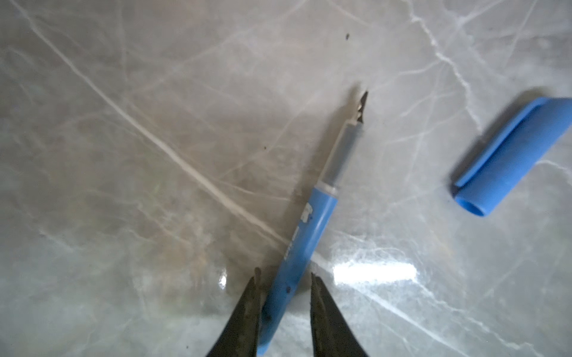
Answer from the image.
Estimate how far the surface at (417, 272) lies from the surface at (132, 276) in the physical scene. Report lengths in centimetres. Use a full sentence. The direct distance between the surface at (132, 276) and the surface at (417, 272) works out to 14.2 centimetres.
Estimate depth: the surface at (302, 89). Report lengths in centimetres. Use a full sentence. Along the camera's viewing axis, the surface at (302, 89) is 9.0 centimetres out.
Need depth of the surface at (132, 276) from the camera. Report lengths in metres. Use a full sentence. The camera is separated from the surface at (132, 276) by 0.099 metres.
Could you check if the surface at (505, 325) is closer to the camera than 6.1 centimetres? No
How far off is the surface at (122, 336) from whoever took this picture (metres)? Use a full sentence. Along the camera's viewing axis, the surface at (122, 336) is 0.102 metres out.
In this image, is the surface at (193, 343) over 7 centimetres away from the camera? Yes
